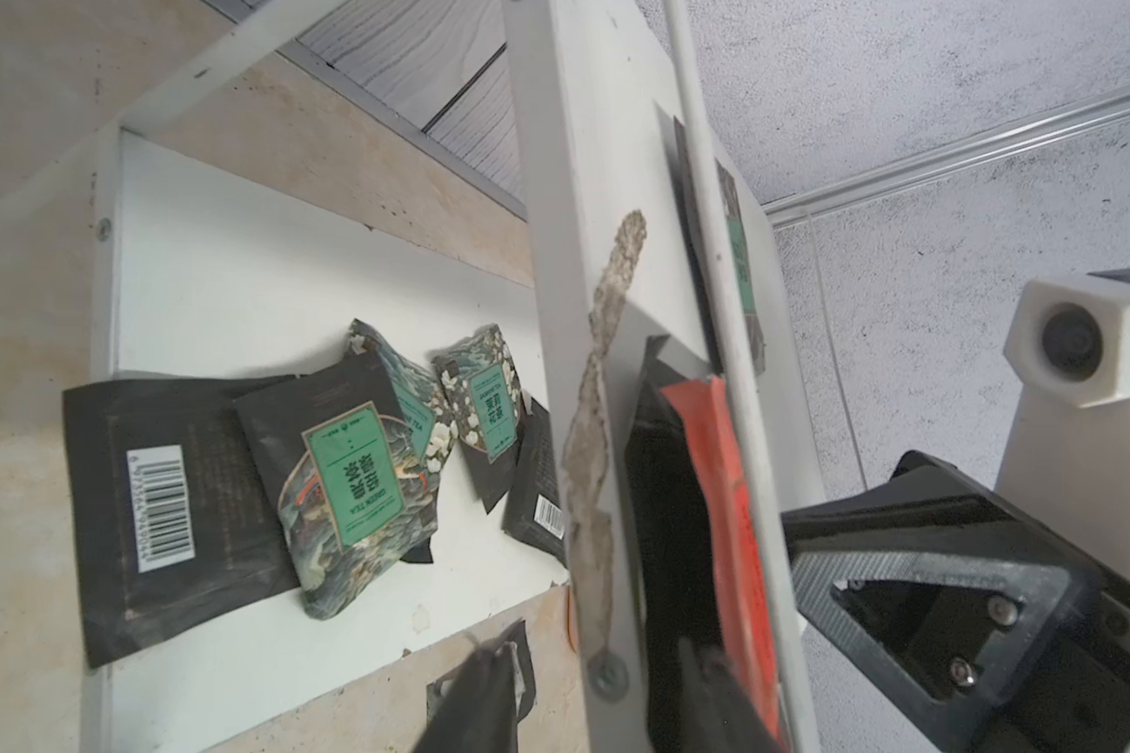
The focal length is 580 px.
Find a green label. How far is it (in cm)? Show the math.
Location: (345, 445)
Opposite edges: (339, 418), (378, 529)
Size in pixels = √((378 - 339)² + (529 - 418)²) = 118 px
Actual size ≈ 4.8 cm
Distance from the camera = focal length · actual size / size in pixels = 580 · 4.8 / 118 = 23.6 cm
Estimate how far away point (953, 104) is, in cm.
69.7
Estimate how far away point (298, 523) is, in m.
0.224
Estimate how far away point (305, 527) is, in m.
0.226
